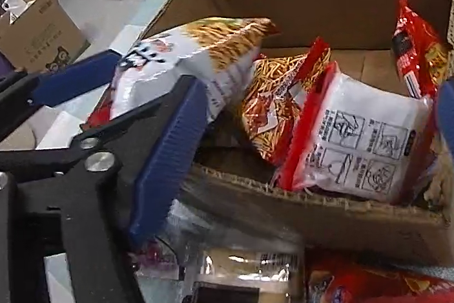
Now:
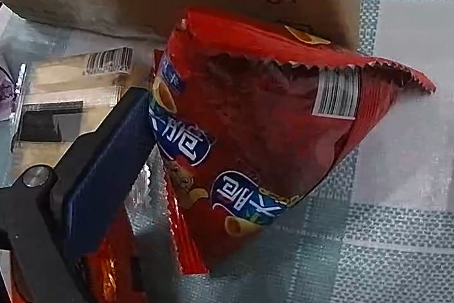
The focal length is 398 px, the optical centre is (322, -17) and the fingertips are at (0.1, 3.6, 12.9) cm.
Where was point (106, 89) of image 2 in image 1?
[278, 283]
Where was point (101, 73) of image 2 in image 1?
[275, 275]
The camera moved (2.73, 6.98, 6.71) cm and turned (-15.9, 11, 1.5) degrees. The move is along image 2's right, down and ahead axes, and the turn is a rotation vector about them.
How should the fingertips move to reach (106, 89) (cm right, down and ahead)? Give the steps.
In image 1: (278, 283)
Lens distortion: too large to triangulate
Depth by eye ≈ 13.3 cm
Right of the camera ≈ -8.3 cm
Down from the camera ≈ 4.1 cm
From the fingertips = (right, down, depth) - fingertips = (-8.3, 4.1, 13.3) - (0.1, 3.6, 12.9) = (-8.4, 0.5, 0.4) cm
Is that point where the fingertips would close? no
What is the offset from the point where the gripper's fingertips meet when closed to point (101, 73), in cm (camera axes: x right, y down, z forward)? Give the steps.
In image 1: (275, 275)
Lens distortion: too large to triangulate
Depth by eye ≈ 13.8 cm
Right of the camera ≈ -8.8 cm
Down from the camera ≈ 3.6 cm
From the fingertips = (right, down, depth) - fingertips = (-8.8, 3.6, 13.8) - (0.1, 3.6, 12.9) = (-8.9, 0.0, 0.9) cm
Is that point where the fingertips would close? no
